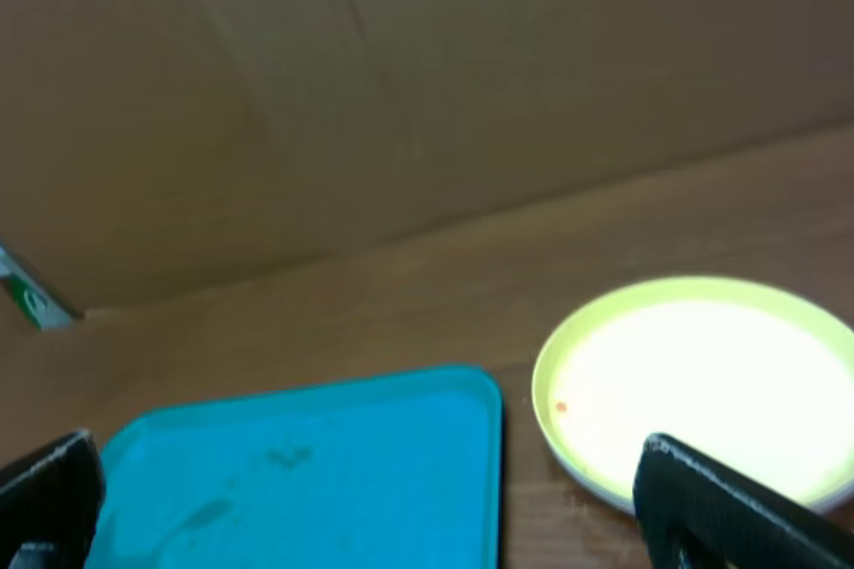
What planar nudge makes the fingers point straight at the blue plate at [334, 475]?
Left 2.6 cm / down 25.8 cm
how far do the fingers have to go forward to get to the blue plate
Approximately 24.7 cm
